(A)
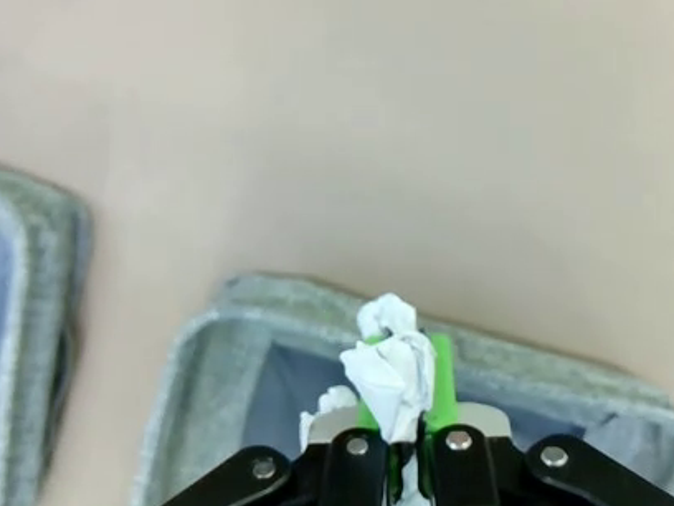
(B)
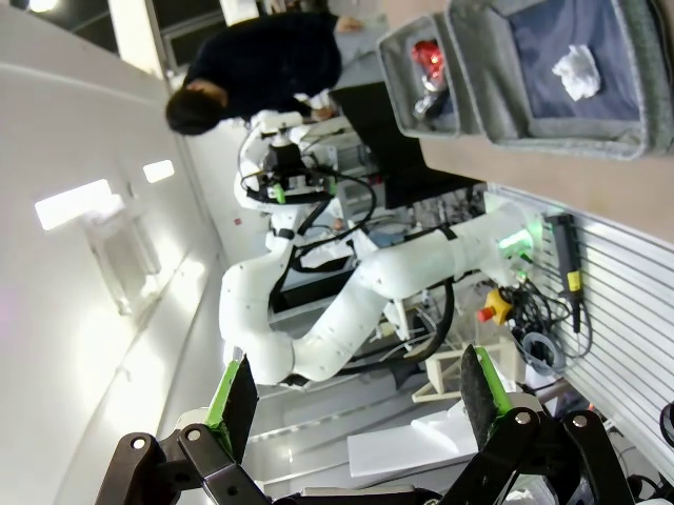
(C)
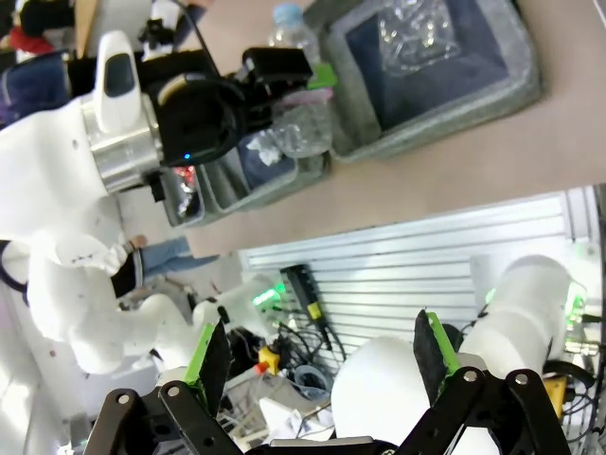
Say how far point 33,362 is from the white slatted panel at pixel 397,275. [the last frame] Straight line: 603.8 cm.
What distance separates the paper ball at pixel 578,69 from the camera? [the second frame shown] Around 32.5 cm.
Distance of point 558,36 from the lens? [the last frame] Somewhere near 25.4 cm.
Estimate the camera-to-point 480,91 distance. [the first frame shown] Somewhere near 33.5 cm.
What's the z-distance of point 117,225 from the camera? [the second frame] Estimated at 287.9 cm.
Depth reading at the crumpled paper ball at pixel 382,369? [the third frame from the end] The depth is 13.1 cm.
